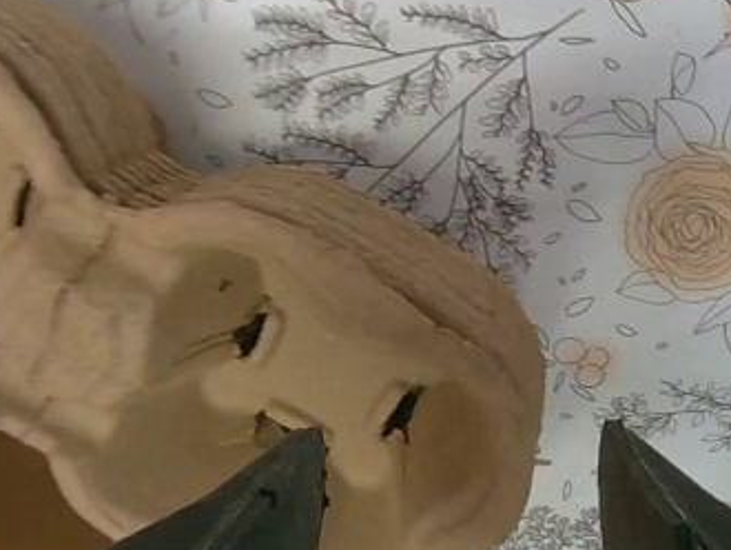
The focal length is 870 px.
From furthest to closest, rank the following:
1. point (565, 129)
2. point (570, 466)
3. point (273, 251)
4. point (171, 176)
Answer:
point (570, 466) → point (565, 129) → point (171, 176) → point (273, 251)

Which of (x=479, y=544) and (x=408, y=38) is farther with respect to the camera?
(x=408, y=38)

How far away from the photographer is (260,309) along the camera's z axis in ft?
0.664

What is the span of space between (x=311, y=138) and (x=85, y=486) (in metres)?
0.108

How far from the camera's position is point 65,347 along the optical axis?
205 mm

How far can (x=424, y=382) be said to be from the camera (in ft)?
0.613

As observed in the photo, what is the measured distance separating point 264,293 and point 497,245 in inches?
3.00

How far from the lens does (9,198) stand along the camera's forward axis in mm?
239

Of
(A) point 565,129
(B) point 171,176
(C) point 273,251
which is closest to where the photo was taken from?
(C) point 273,251

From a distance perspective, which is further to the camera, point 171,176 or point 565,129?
point 565,129

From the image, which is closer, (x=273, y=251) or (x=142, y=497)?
(x=273, y=251)

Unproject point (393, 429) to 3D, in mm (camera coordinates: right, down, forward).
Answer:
(7, 36, 200)

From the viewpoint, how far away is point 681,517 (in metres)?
0.095

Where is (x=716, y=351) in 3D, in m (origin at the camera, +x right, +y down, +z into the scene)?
(0.099, 0.021, 0.236)

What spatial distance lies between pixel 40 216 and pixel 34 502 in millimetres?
115

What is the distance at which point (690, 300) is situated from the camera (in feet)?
0.764

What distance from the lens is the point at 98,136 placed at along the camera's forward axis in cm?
19.2

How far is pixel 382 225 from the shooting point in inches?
7.55

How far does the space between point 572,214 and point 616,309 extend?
0.100ft

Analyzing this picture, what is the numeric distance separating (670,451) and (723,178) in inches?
3.29

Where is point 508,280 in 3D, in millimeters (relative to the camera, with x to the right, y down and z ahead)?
(41, 2, 245)

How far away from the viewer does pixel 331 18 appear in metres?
0.234

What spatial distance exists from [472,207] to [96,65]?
10.1 centimetres
